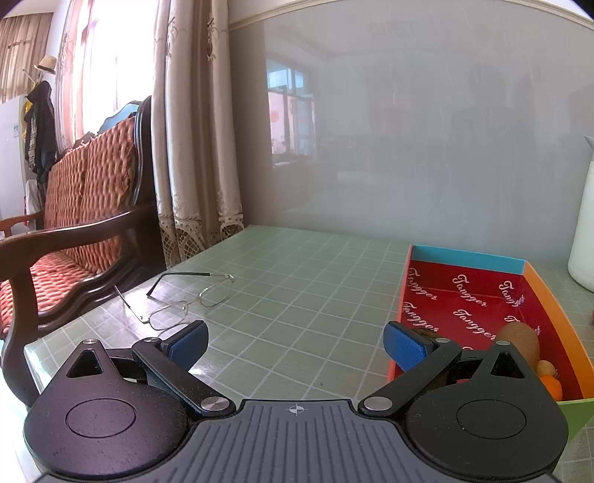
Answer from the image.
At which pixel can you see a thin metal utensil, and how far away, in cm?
I can't spot any thin metal utensil.
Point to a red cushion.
67,197
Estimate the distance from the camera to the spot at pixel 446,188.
Estimated at 44.9 cm.
